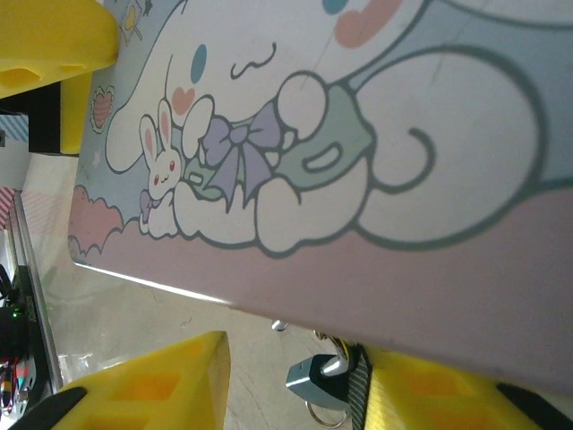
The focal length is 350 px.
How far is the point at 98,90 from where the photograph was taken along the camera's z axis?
11.3 centimetres

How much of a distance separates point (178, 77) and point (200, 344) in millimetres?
61

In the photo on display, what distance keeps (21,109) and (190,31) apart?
5.91 inches

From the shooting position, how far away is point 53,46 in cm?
9.4

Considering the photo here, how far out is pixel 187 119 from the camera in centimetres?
7.1

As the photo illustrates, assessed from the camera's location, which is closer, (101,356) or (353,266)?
(353,266)

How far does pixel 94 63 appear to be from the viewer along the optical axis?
104 mm

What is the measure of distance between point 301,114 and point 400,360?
5.4cm

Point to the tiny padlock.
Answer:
(323, 381)

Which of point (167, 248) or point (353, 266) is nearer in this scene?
point (353, 266)

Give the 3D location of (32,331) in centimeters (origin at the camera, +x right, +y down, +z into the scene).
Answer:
(-27.0, 12.5, 37.6)

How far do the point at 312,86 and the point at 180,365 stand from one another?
0.197ft

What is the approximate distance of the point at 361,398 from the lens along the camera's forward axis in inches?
3.02

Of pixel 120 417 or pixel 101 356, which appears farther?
pixel 101 356

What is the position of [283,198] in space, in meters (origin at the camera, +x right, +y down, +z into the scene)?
(0.000, -0.002, 0.047)

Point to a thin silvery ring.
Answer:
[320, 417]

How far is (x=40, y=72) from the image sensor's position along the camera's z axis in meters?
0.10

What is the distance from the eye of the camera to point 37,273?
1.399 feet

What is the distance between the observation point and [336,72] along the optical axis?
4.6 cm
